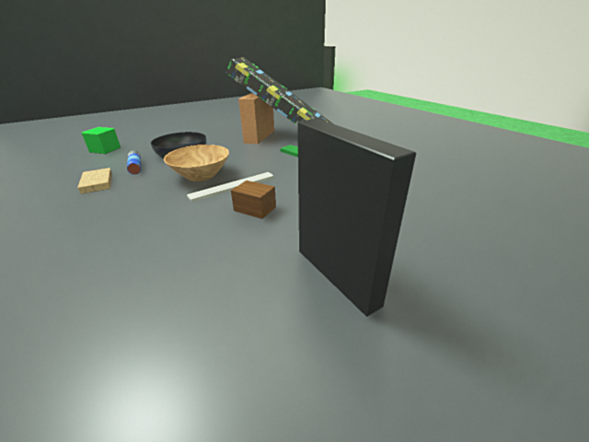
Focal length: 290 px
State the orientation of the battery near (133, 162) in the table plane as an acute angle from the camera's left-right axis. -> 66 degrees
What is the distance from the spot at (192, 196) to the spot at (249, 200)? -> 4 in
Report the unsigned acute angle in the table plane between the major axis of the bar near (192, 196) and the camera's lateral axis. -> 34 degrees
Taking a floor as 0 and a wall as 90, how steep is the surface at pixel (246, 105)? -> 90 degrees
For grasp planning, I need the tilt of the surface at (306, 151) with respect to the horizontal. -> 90 degrees
